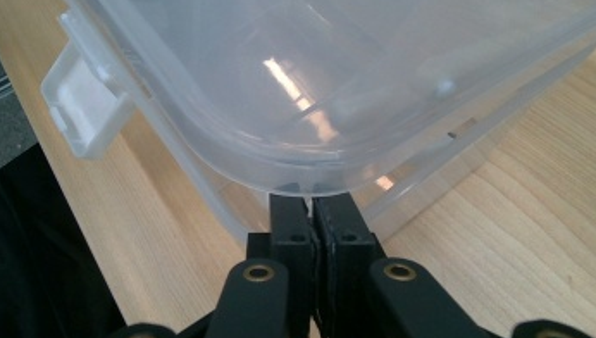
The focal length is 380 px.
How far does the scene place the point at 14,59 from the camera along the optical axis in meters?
0.329

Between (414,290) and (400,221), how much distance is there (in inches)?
6.71

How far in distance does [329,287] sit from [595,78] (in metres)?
0.297

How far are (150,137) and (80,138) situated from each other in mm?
77

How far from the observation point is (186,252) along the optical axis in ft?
0.768

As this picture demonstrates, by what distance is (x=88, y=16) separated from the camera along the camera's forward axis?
193 mm

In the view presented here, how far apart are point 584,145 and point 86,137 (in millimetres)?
305

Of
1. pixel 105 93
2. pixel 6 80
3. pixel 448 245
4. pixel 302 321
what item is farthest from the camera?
pixel 6 80

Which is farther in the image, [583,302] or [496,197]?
[496,197]

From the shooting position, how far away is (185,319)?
0.214 metres

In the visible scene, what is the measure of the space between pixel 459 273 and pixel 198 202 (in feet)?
0.548

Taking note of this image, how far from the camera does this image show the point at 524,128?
263 millimetres

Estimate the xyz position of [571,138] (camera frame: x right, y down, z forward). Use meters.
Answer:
(0.179, -0.019, 0.257)

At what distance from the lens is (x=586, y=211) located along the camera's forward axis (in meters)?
0.233

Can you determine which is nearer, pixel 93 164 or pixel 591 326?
pixel 591 326

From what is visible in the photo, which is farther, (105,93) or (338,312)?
(105,93)

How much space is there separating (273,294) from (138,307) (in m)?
0.193

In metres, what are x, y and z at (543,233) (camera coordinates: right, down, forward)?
(0.145, 0.039, 0.228)

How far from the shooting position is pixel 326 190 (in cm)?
10.0

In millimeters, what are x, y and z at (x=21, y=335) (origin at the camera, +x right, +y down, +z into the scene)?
(-180, 108, 227)

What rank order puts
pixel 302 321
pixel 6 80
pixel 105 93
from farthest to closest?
pixel 6 80
pixel 105 93
pixel 302 321

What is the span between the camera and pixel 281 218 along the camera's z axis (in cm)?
8.9

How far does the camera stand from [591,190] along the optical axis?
239mm
